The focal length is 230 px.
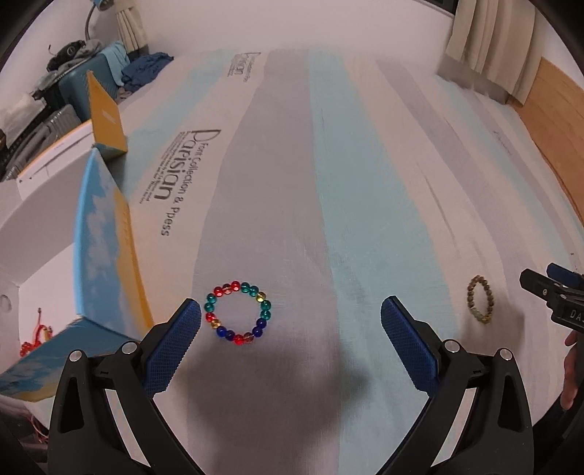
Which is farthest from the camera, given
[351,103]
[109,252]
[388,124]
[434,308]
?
[351,103]

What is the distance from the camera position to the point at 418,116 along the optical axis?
0.489 m

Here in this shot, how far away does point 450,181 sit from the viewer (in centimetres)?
34.2

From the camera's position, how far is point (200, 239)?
0.825 feet

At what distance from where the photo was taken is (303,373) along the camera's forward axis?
17.9cm

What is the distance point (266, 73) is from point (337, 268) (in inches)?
26.72

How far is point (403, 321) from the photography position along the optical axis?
0.084m

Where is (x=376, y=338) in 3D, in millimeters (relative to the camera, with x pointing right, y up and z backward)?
(87, -98, -197)

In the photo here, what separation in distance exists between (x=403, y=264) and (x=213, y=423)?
26.7cm

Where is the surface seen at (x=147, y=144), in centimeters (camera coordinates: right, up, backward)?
(-30.6, 20.4, -38.0)

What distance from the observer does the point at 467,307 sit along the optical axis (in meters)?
0.208

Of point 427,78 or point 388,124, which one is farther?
point 427,78

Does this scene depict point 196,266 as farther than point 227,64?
No

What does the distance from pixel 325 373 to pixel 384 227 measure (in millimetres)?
190

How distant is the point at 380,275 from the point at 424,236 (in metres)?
0.097

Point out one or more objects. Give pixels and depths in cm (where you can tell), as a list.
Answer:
- red bracelet (27, 346)
- brown bracelet (481, 299)
- striped printed cloth (329, 164): 33.8 cm
- open box (106, 234): 16.8 cm

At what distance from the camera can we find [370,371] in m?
0.180

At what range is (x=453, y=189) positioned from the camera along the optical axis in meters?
0.330
